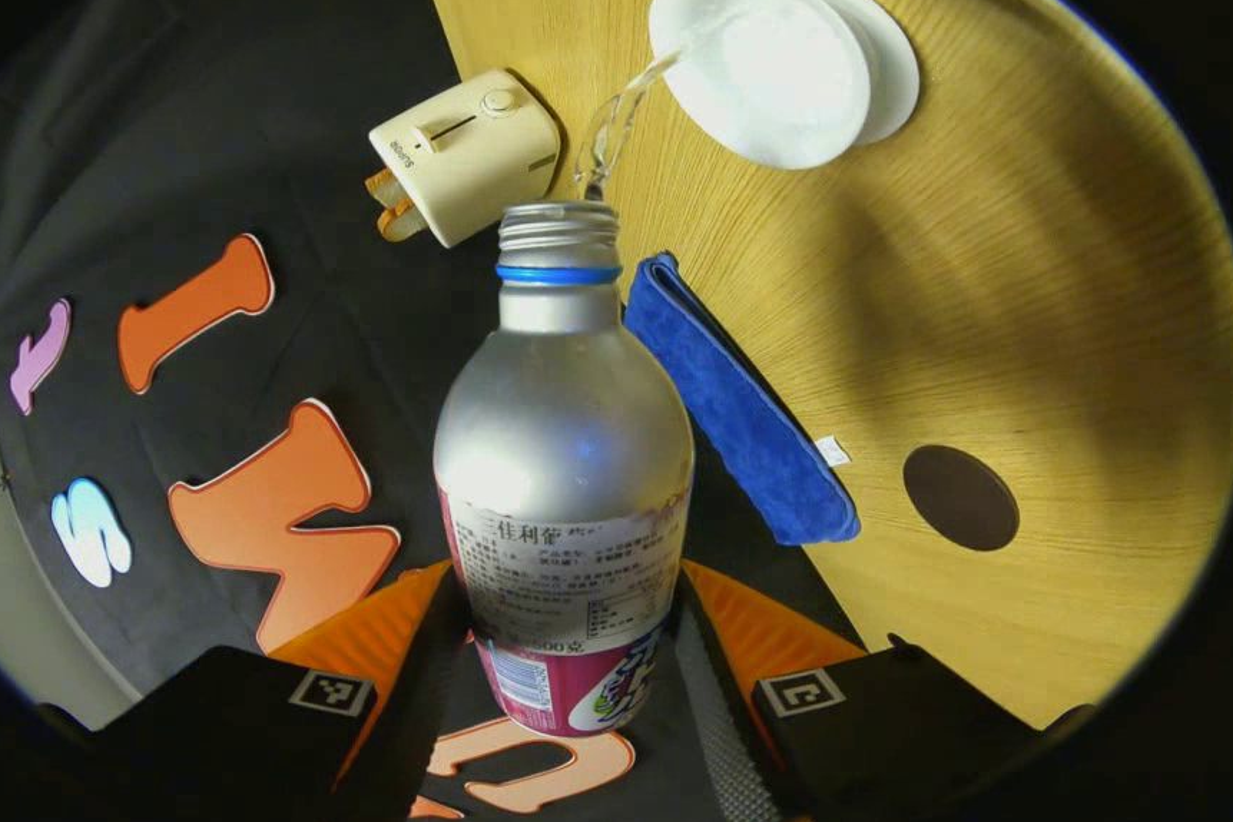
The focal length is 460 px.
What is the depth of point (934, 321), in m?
0.161
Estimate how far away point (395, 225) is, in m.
0.430
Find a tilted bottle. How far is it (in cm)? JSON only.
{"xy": [563, 457], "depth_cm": 8.4}
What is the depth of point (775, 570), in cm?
44.5
